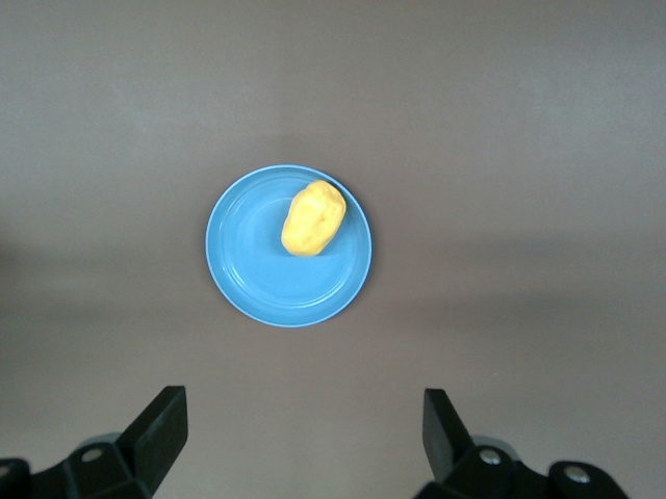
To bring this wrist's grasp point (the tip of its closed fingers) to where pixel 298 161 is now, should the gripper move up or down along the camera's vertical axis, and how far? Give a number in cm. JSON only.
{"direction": "up", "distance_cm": 16.7}

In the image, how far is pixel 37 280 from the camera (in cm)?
52.6

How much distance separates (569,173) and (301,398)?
1.462 ft

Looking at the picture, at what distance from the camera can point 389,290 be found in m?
0.513

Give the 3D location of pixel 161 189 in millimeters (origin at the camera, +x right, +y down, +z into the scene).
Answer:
(-215, -76, 496)

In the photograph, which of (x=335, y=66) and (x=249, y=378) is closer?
(x=335, y=66)

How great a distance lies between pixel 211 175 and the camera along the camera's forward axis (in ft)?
1.610

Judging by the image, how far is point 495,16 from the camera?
44.4 cm

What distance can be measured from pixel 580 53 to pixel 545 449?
0.510 meters

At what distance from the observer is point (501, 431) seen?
0.550 m

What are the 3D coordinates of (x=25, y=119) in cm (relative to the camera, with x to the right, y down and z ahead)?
(-37.6, -16.0, 48.4)

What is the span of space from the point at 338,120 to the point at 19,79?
38.3cm

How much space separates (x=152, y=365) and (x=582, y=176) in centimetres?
60.1

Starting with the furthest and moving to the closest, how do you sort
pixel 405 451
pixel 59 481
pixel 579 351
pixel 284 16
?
pixel 405 451
pixel 579 351
pixel 284 16
pixel 59 481

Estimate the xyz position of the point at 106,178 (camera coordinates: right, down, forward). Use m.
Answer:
(-0.284, -0.090, 0.496)

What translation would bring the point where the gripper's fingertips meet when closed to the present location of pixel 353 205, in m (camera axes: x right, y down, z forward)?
(0.032, -0.114, 0.317)

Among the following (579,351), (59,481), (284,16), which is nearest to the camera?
(59,481)

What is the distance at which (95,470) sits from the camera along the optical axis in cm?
10.0

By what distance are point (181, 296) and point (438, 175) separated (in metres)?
0.360

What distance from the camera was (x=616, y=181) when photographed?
18.76 inches

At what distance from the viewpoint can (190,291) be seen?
523 millimetres

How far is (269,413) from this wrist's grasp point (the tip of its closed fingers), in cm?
43.3

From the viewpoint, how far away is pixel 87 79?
0.472 metres

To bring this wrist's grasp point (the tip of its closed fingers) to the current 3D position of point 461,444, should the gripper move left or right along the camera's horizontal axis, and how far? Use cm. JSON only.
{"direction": "right", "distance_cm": 4.7}

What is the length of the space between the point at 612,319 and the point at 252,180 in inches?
19.14

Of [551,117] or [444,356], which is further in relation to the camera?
[444,356]

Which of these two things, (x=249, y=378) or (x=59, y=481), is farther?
(x=249, y=378)
